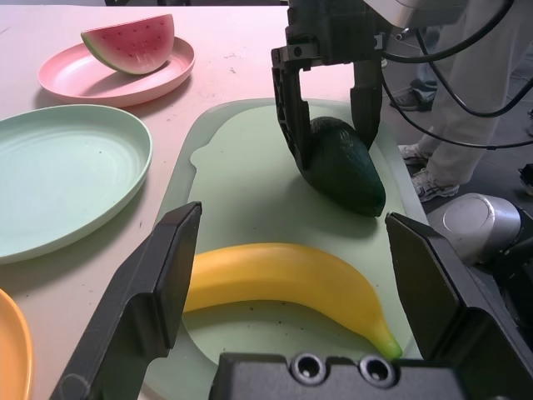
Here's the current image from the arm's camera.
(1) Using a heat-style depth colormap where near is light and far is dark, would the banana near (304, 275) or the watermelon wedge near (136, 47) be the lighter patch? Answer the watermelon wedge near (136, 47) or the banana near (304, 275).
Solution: the banana
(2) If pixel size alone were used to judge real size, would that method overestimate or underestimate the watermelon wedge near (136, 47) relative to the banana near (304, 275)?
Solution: underestimate
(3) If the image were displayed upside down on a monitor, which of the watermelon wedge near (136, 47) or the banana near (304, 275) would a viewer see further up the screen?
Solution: the banana
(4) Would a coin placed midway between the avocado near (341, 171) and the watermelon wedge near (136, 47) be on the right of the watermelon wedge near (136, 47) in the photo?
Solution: yes
